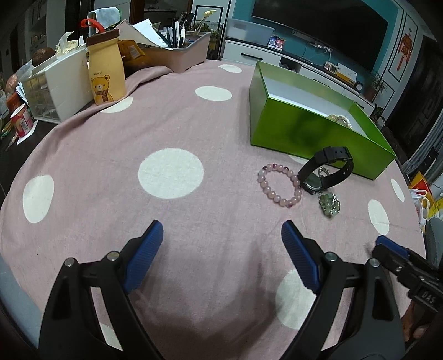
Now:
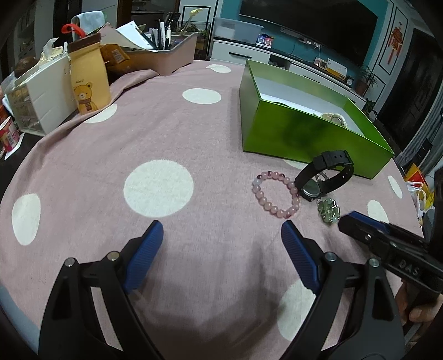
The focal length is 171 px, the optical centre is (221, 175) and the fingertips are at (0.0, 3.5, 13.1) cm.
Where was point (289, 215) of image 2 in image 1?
[291, 204]
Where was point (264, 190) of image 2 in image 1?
[268, 180]
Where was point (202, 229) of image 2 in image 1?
[209, 211]
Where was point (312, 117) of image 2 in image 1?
[317, 116]
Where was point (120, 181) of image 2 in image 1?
[134, 165]
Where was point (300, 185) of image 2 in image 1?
[302, 178]
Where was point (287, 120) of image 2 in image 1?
[293, 118]
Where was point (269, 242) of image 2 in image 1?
[271, 228]
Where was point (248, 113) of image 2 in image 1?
[257, 111]
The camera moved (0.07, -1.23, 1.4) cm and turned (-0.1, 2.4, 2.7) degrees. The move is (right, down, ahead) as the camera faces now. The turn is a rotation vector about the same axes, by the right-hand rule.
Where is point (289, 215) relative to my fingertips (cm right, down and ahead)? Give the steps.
Same point in image 1: (291, 204)
Lens distortion: small
With the camera's turn undone = (291, 204) rotated by (0.1, -2.4, -2.7) degrees = (284, 200)
Disparity in y = 200 - 215 = -15 px
Pixels from centre = 200 - 175 = 25 px
Depth = (focal length * move down - pixels from centre * move ahead) / disparity = (171 * (-1.23) - 25 * 1.4) / (-15) = (-210.33 - 35) / (-15) = -245.33 / (-15) = 16.4 cm
Right of the camera ≈ 7.1 cm
Down from the camera ≈ 4.1 cm
From the fingertips = (right, down, depth) - fingertips = (7.1, 4.1, 16.4) - (0.0, 3.5, 13.1) = (7.1, 0.6, 3.3) cm
Between the fingers? no
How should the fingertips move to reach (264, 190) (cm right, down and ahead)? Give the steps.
Same point in image 1: (268, 180)
Lens distortion: too large to triangulate
Depth by eye ≈ 18.0 cm
Right of the camera = (x - centre x) * depth / focal length = (264 - 221) * 18.0 / 171 = 4.5 cm
Down from the camera = (y - centre y) * depth / focal length = (190 - 175) * 18.0 / 171 = 1.6 cm
From the fingertips = (right, down, depth) - fingertips = (4.5, 1.6, 18.0) - (0.0, 3.5, 13.1) = (4.5, -1.9, 4.9) cm
Between the fingers? no
